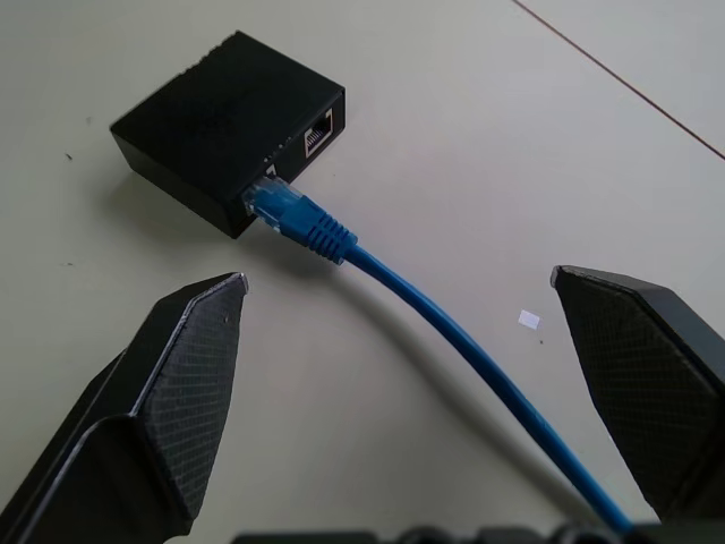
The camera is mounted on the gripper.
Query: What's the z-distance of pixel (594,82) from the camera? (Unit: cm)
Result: Looks like 20.0 cm.
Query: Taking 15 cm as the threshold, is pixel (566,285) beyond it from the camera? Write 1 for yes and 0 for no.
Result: 0
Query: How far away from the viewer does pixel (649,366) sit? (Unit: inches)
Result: 2.7 in or so.
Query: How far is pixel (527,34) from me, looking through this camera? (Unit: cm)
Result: Somewhere near 21.4 cm.
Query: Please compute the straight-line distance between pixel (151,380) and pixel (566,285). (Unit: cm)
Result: About 8.3 cm apart.
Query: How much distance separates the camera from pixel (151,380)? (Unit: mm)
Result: Close to 61 mm.
